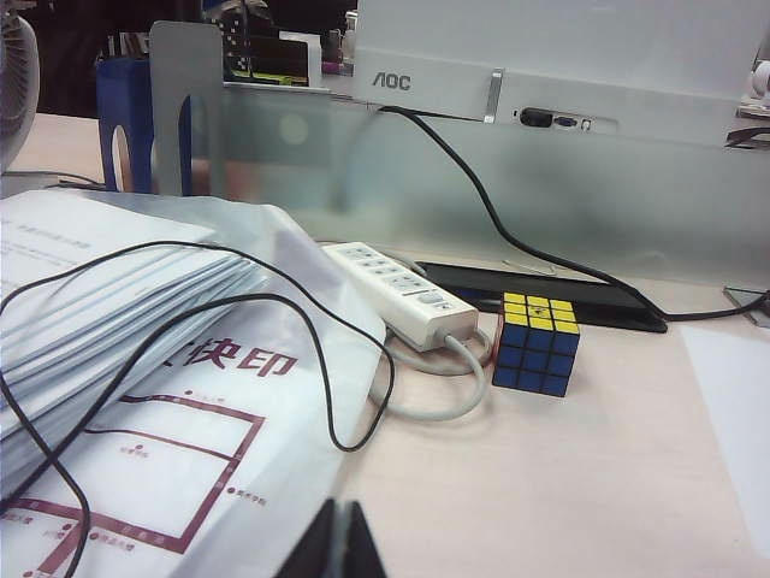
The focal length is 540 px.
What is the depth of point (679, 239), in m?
0.666
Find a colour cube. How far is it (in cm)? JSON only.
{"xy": [538, 342], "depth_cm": 41.6}
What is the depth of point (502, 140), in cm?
62.8
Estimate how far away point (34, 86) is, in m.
0.591
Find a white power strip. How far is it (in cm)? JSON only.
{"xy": [402, 293], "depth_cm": 48.2}
